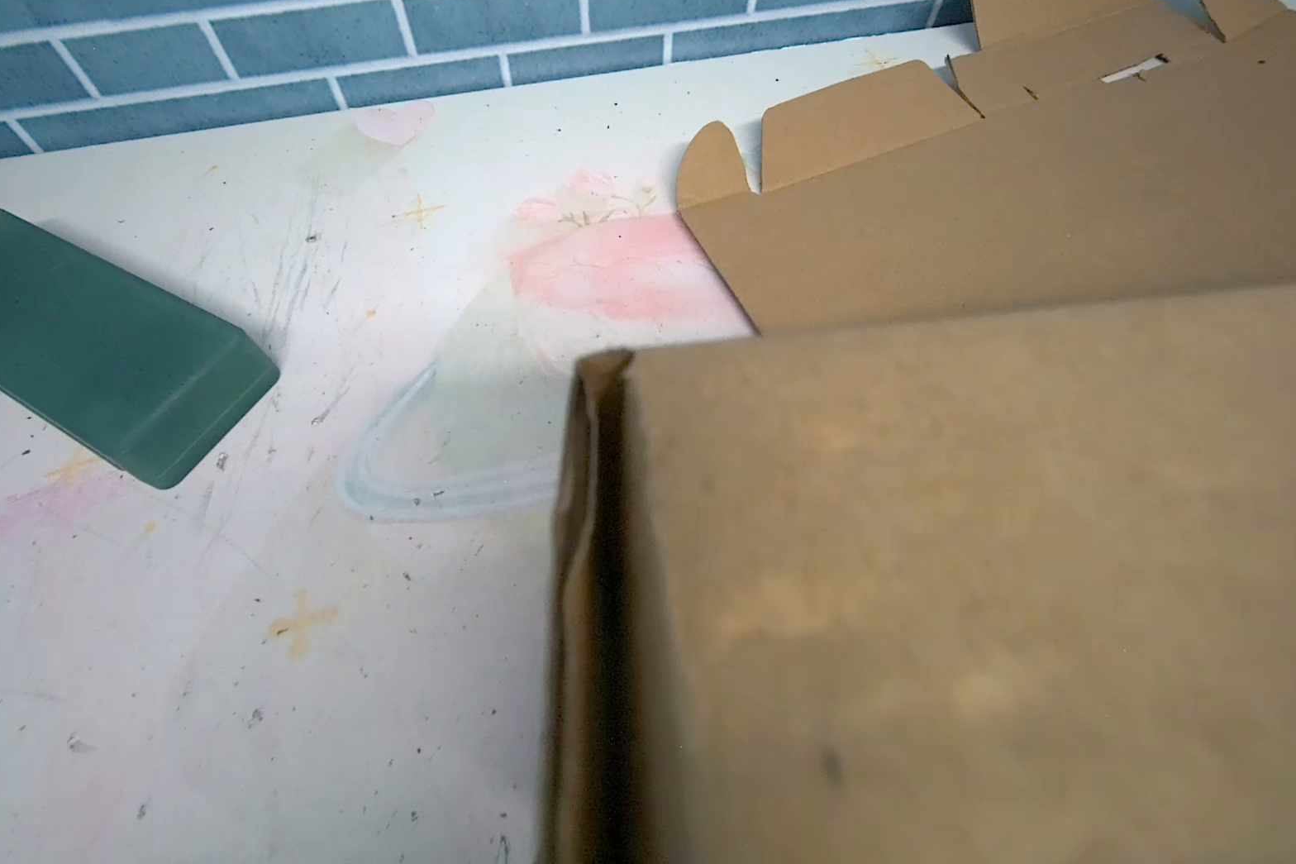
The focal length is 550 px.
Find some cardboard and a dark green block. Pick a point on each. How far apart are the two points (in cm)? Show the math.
Cardboard: at (1245, 166), depth: about 31.9 cm
Dark green block: at (132, 369), depth: about 23.6 cm
Difference in the image plane: about 57.6 cm
Depth difference = 31.9 - 23.6 = 8.3 cm
Straight-line distance = sqrt(difference in the image plane^2 + depth difference^2) = sqrt(57.6^2 + 8.3^2) = 58.2 cm
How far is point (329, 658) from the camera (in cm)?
19.9
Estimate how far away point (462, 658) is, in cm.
19.7
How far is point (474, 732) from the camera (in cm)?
18.5
